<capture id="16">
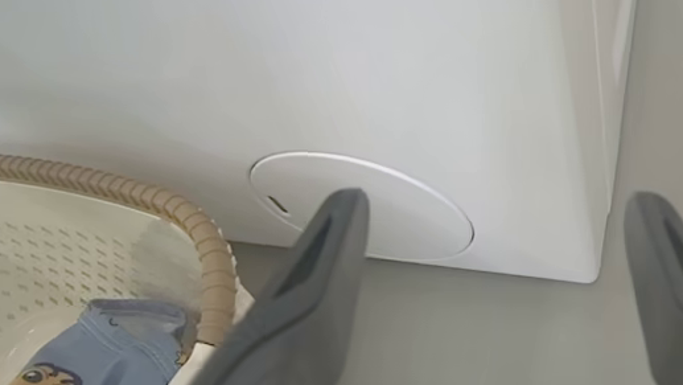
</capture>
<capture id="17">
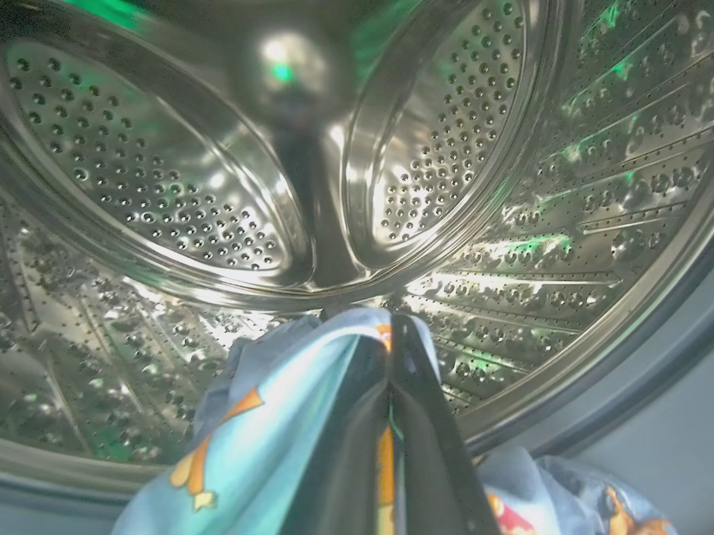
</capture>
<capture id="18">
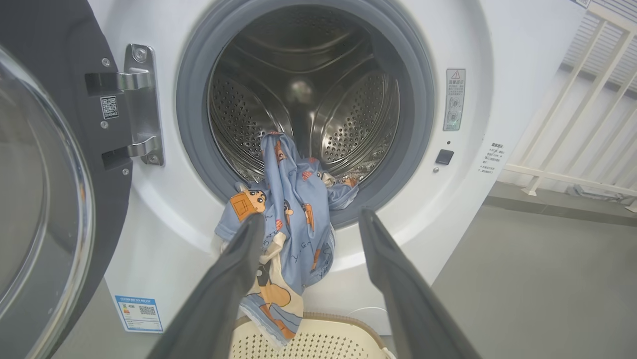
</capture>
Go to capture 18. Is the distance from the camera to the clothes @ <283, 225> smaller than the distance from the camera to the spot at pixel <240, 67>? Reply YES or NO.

YES

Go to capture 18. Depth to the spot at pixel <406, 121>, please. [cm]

about 35.3 cm

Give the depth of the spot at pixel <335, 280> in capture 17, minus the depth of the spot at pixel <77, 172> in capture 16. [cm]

16.1 cm

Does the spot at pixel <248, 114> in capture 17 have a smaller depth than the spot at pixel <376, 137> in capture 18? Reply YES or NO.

YES

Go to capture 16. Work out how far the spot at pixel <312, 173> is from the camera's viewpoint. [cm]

about 29.8 cm

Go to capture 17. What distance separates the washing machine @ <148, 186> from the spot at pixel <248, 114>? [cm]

about 13.1 cm

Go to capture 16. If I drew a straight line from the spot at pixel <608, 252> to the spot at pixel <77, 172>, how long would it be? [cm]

about 27.4 cm

